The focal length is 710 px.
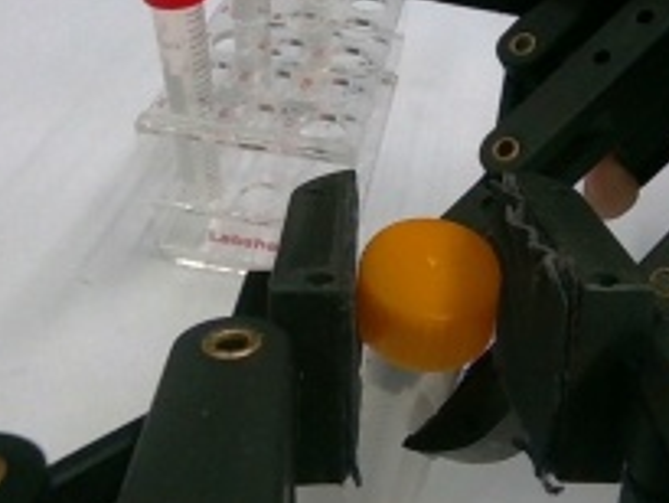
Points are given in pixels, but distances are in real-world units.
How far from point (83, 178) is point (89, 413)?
12.6 centimetres

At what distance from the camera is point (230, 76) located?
0.276m

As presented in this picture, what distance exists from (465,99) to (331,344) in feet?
1.080

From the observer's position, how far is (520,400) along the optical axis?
3.36 inches

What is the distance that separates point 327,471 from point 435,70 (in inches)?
13.88

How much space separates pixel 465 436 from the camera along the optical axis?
11.2 cm

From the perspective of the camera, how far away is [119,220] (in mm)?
316

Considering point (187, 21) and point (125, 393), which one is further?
point (125, 393)

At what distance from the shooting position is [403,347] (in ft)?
0.298

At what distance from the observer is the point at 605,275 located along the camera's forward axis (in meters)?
0.075

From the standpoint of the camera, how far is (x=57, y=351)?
27.0 centimetres

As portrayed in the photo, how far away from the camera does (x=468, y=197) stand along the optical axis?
0.453 feet

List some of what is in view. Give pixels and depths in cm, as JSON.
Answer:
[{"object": "orange cap", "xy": [425, 295], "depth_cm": 8.9}]

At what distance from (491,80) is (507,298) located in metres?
0.334

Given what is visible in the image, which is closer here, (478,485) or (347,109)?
(478,485)

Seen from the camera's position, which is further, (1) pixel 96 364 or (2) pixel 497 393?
(1) pixel 96 364

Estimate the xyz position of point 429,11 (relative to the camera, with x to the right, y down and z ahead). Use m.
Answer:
(0.062, -0.156, 0.451)

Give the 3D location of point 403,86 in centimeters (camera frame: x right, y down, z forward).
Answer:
(3.9, -9.3, 39.3)
